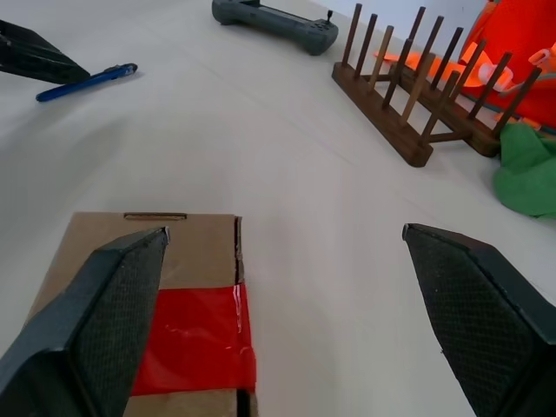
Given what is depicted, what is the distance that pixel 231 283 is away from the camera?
0.169m

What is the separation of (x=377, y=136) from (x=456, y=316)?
340 millimetres

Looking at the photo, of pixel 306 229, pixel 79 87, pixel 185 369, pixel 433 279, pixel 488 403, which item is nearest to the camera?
pixel 488 403

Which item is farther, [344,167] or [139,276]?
[344,167]

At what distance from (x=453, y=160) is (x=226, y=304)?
0.325 meters

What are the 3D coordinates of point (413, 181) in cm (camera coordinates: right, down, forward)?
(14.2, -2.5, 34.1)

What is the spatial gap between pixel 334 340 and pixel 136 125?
0.278 m

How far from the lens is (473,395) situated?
70mm

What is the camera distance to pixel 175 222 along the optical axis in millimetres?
197

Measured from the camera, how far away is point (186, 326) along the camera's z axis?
150 mm

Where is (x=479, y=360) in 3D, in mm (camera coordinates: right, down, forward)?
(42, 31, 68)

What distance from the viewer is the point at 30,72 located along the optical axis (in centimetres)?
29.1

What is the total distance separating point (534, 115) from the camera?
42.7cm

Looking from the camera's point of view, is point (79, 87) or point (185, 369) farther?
point (79, 87)

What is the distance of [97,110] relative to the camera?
1.171 feet

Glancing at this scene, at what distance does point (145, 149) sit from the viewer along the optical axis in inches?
12.63

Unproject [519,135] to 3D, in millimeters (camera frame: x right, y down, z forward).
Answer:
(260, -75, 354)

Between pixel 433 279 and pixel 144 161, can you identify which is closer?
pixel 433 279

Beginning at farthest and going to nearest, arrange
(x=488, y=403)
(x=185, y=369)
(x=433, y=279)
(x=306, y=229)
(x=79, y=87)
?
1. (x=79, y=87)
2. (x=306, y=229)
3. (x=185, y=369)
4. (x=433, y=279)
5. (x=488, y=403)

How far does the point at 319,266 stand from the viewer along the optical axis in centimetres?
25.1

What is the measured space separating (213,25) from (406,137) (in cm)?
39.0

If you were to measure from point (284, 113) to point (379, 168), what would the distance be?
13.0cm

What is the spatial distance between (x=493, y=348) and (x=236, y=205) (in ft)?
0.768
